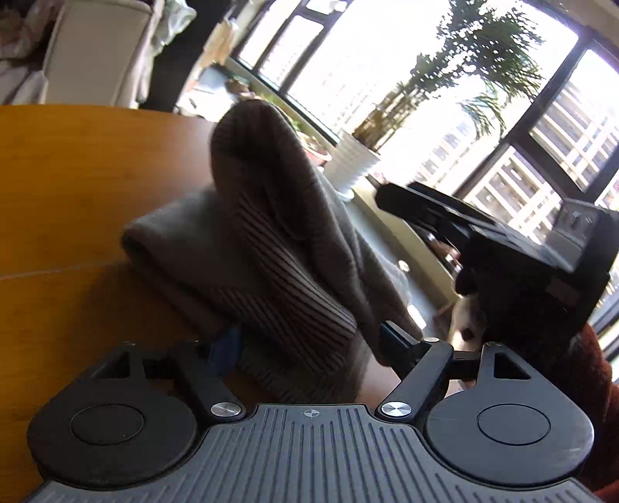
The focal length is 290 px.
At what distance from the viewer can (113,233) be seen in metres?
0.177

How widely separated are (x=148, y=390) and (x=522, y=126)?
2.026m

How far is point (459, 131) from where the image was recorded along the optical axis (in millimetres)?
1618

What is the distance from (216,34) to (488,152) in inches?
68.96

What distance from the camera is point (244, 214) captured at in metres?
0.146

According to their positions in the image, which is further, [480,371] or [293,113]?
[293,113]

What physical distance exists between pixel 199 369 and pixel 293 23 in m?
3.554

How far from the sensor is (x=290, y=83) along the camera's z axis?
2550 mm

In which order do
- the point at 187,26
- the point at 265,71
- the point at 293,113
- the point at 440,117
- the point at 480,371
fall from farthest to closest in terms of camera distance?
the point at 265,71 → the point at 293,113 → the point at 440,117 → the point at 187,26 → the point at 480,371

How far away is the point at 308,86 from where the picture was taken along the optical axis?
8.045 ft

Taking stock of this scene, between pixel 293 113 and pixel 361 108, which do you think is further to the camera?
pixel 293 113

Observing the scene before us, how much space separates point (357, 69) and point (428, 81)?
0.897m

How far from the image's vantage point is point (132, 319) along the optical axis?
0.148 meters

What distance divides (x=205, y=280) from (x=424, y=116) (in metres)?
2.064

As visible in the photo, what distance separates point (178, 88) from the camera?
1.072 meters

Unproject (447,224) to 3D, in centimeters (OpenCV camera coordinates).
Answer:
(7.5, -1.7, 14.4)

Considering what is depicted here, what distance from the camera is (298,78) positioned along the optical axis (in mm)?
2500

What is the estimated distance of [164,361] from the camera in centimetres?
8.3

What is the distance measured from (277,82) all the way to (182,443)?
3260mm

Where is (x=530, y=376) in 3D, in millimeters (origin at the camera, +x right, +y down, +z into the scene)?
(65, 35, 61)

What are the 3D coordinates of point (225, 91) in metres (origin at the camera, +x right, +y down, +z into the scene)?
(-0.844, -1.647, 2.471)

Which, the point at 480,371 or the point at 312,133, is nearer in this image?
the point at 480,371

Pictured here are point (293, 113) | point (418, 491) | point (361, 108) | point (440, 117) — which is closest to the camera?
point (418, 491)
